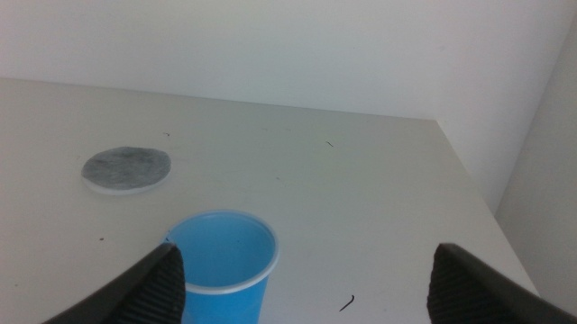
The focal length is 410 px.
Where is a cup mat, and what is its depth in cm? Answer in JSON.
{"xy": [126, 169], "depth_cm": 43.7}
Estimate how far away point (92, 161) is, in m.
0.449
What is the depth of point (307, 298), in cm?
30.7
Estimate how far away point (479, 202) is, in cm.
43.9
